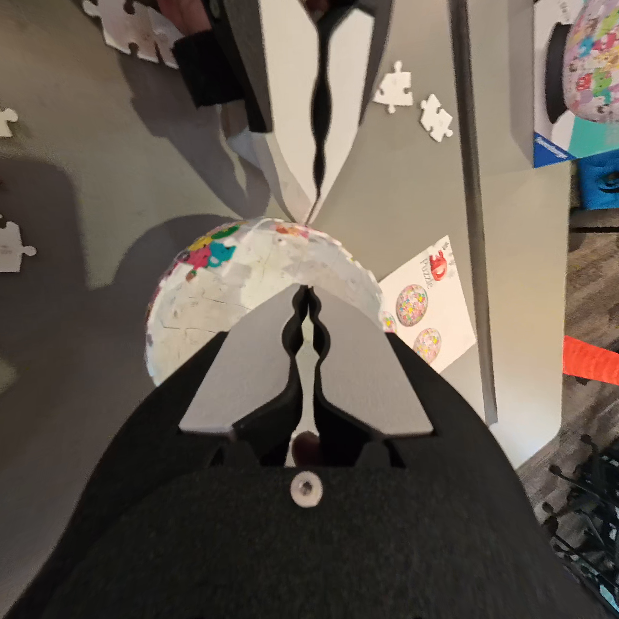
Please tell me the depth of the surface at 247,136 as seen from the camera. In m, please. I'd say 0.131 meters.
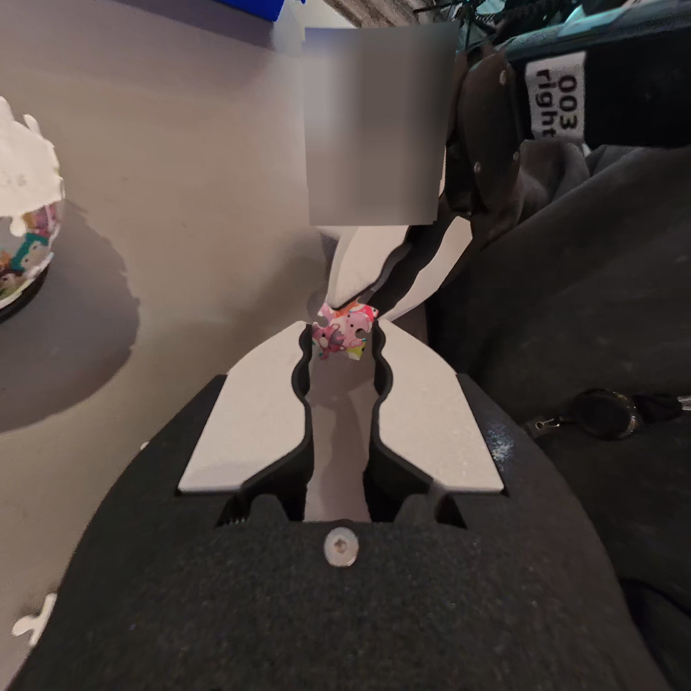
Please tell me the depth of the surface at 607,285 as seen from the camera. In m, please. I'd say 0.227 meters.
